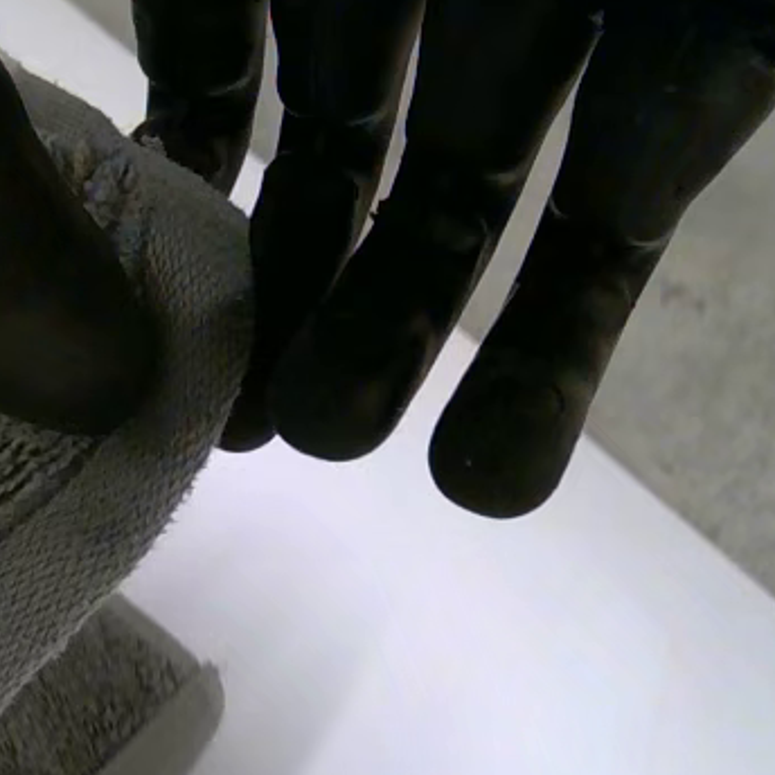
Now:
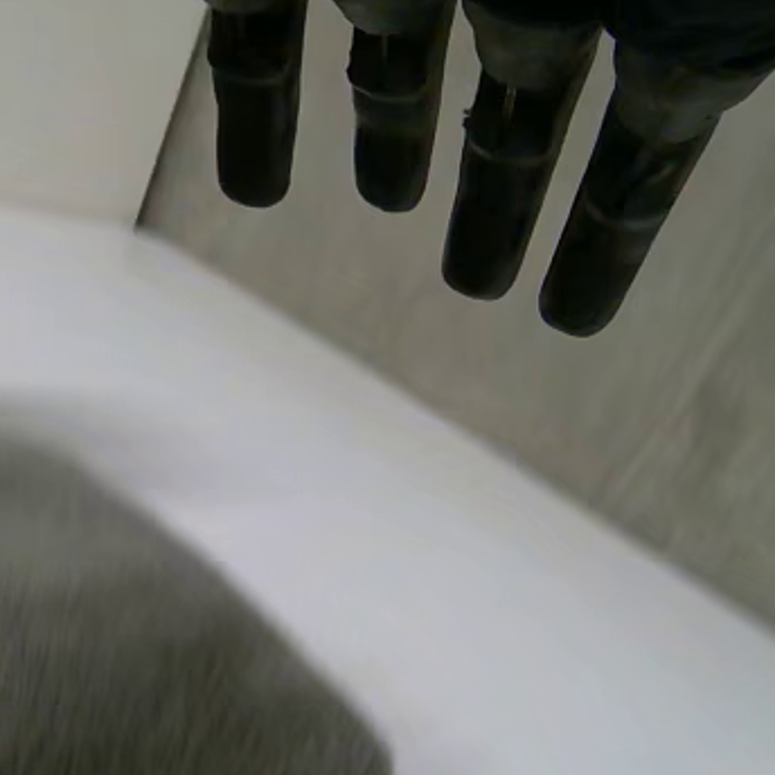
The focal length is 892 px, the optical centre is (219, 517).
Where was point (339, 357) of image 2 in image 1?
out of view
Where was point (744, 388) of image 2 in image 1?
out of view
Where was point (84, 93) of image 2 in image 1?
out of view
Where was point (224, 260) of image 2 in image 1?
out of view
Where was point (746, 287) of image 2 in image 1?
out of view
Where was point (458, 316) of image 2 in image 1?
out of view
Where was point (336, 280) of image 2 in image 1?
out of view
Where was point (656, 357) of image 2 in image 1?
out of view
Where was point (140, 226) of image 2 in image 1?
out of view
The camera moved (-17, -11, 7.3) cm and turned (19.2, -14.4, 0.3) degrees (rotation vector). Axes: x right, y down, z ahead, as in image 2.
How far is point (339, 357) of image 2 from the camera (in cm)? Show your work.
In image 1: out of view, so can't triangulate
Estimated depth ≈ 78.9 cm
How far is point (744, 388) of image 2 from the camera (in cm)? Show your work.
In image 1: out of view, so can't triangulate
Estimated depth ≈ 60.1 cm
